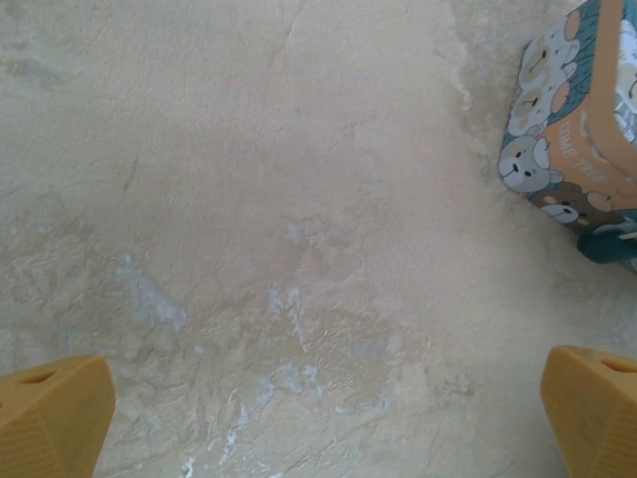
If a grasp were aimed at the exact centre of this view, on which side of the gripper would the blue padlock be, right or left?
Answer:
Right
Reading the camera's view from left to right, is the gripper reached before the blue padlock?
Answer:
Yes
